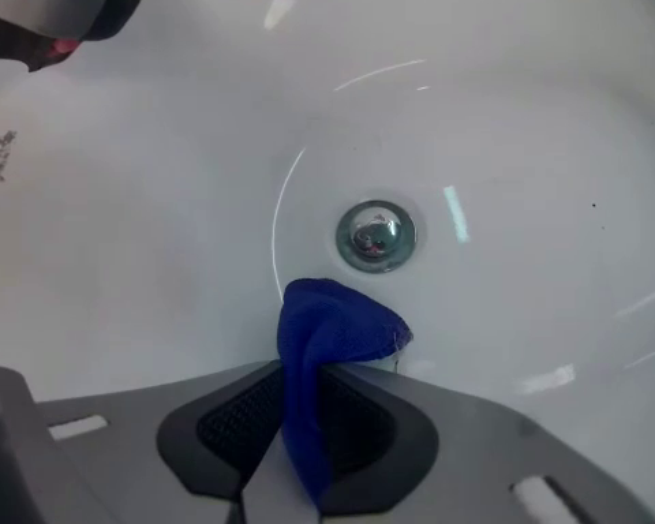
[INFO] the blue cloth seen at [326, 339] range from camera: 0.104 m
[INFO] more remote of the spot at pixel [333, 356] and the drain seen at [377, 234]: The drain seen at [377, 234]
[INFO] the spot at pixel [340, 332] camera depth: 0.107 m
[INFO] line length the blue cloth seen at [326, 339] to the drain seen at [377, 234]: 0.103 m
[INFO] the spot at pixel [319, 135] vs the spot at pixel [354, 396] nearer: The spot at pixel [354, 396]
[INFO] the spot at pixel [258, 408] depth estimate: 0.077 m
